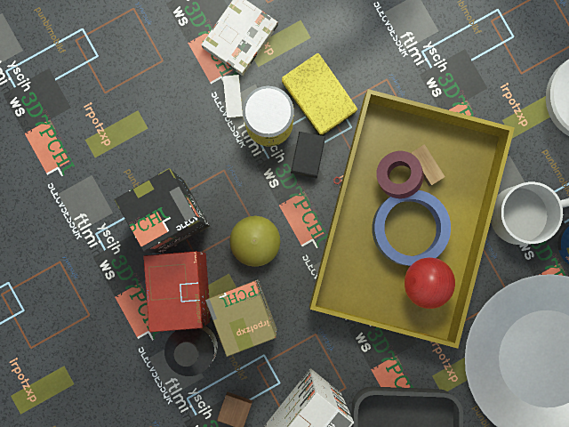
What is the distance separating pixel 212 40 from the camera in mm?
1534

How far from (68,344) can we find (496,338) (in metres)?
0.587

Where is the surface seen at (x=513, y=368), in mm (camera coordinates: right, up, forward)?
(314, -213, 1538)

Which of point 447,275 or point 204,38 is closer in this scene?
point 447,275

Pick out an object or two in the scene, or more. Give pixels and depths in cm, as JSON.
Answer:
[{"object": "bottle", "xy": [191, 350], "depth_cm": 139.7}, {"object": "block", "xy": [233, 97], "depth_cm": 154.2}]

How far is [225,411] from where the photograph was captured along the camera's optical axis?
150.3 centimetres

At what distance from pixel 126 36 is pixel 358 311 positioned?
50.0cm

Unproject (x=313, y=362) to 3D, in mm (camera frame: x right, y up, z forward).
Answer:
(40, -205, 1542)

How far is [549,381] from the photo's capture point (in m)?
1.537

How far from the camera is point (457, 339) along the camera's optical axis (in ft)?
4.819

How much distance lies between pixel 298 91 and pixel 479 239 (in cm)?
31.6

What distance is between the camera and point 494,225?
1531 millimetres

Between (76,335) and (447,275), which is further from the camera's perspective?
(76,335)

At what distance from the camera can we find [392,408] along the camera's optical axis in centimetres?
153.6

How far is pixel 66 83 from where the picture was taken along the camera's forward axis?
61.38 inches

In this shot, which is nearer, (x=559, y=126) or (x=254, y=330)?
(x=254, y=330)

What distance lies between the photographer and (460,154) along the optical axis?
1552mm

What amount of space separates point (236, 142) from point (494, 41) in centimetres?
38.7
